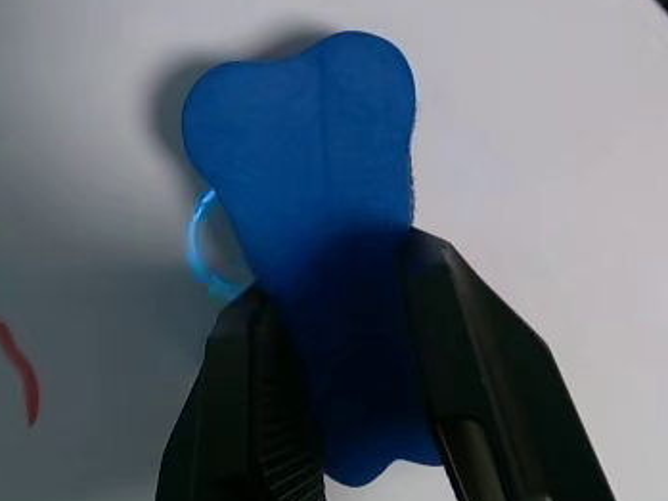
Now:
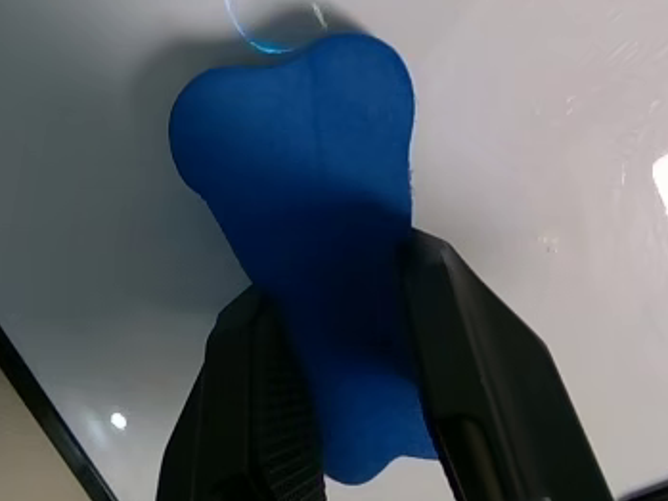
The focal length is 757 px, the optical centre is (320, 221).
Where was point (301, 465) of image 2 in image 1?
on the gripper
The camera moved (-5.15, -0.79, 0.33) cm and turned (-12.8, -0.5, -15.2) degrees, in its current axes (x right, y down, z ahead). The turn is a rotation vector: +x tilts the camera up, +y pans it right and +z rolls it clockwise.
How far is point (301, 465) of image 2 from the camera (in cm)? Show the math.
In image 1: it moves with the camera, so can't triangulate
Depth by eye ≈ 11.5 cm
